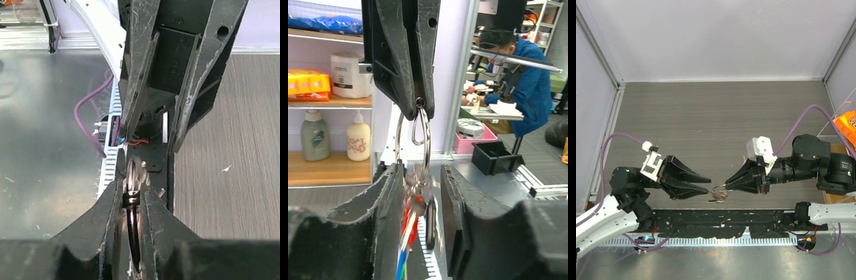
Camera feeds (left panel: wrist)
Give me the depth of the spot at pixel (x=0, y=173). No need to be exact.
The depth is 60 cm.
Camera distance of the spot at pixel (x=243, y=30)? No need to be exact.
Maybe 77 cm.
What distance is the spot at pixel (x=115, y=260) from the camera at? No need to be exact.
Maybe 10 cm.
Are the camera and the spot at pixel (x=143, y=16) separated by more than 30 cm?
no
